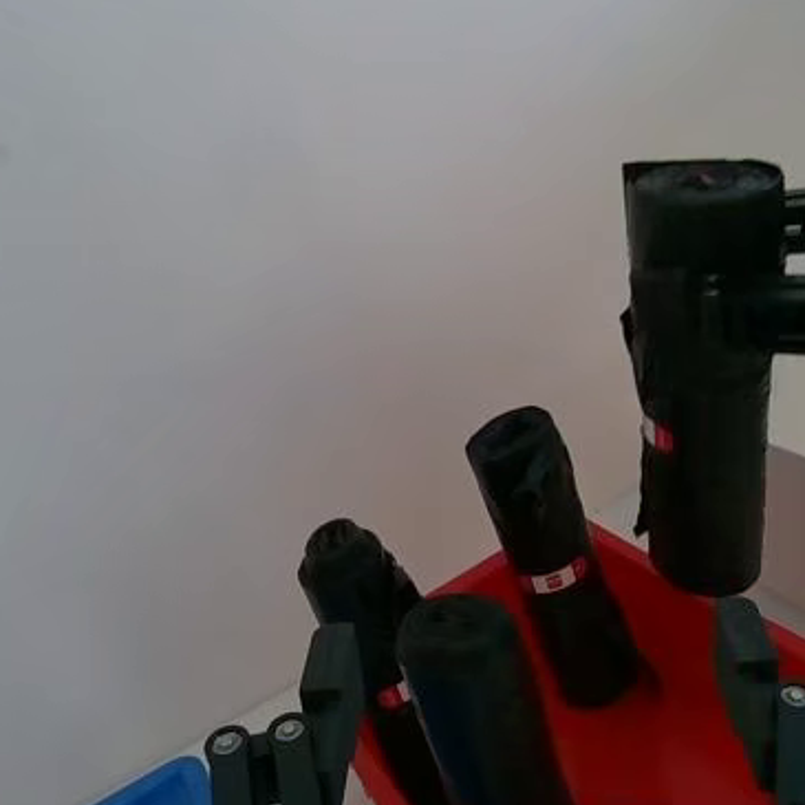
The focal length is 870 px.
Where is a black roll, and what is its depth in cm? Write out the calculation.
Position in the image: (519, 455)
Opposite edges: (516, 573), (590, 544)
Span in the image = √((590 − 516)² + (573 − 544)²) = 79 px
Actual span ≈ 3.8 cm
Distance from the camera = focal length × actual span / span in the image = 870 × 3.8 / 79 = 41.8 cm
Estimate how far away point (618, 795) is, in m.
0.402
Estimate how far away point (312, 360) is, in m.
0.517
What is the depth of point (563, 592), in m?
0.419
